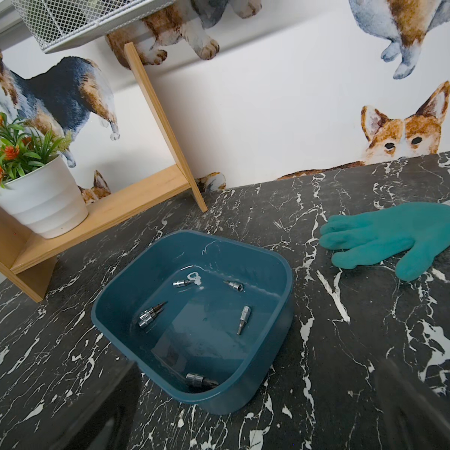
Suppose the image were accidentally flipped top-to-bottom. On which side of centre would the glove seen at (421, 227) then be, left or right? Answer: Right.
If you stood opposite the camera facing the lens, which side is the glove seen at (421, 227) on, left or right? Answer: Left.
